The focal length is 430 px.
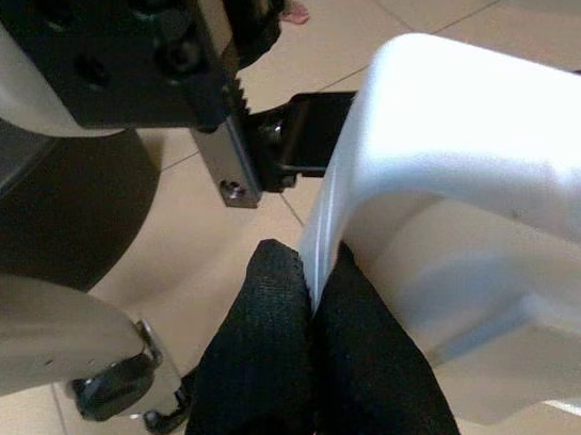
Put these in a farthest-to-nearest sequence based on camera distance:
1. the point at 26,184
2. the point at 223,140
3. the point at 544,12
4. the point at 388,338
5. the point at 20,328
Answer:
1. the point at 544,12
2. the point at 26,184
3. the point at 20,328
4. the point at 223,140
5. the point at 388,338

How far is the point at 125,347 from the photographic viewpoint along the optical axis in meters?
0.396

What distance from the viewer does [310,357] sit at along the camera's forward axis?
0.205 feet

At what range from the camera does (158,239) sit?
0.826 m

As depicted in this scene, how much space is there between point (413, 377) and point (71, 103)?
0.079m

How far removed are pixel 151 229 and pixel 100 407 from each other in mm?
481

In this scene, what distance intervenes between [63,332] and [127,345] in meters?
0.087

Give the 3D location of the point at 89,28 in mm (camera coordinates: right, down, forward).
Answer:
(-33, -31, 68)

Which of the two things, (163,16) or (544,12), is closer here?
(163,16)

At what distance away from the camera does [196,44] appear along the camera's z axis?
0.072m

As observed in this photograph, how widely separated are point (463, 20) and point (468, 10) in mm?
37

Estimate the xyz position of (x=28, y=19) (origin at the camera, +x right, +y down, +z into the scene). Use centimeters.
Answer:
(-4.4, -3.3, 6.9)

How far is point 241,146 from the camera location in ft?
0.357

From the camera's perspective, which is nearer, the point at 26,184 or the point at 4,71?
the point at 4,71

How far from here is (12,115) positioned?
8.2 cm

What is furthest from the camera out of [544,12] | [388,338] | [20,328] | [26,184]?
[544,12]

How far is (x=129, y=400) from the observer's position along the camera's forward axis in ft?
1.375

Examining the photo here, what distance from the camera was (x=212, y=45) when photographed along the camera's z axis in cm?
7.3

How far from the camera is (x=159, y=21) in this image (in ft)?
0.220

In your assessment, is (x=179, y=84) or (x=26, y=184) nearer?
(x=179, y=84)

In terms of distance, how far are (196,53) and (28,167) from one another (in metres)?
0.599

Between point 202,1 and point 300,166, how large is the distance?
0.056 m

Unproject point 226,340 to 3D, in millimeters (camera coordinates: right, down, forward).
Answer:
(-9, 18, 62)
